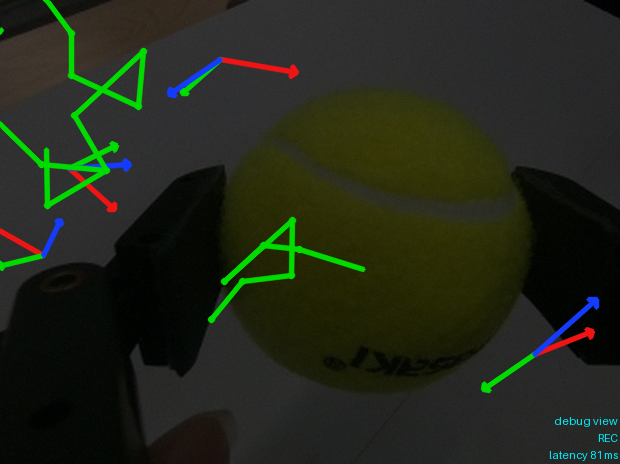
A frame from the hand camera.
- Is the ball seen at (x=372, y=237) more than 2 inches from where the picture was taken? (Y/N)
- Y
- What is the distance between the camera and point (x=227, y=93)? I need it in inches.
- 11.9 inches
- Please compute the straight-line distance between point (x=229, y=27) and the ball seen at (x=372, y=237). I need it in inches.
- 12.6 inches
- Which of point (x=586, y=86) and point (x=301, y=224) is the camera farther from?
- Point (x=586, y=86)
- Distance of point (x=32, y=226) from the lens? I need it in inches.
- 9.4 inches
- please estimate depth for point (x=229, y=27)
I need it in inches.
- 13.4 inches
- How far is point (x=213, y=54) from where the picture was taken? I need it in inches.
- 12.7 inches
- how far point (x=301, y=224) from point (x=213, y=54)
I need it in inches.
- 11.2 inches
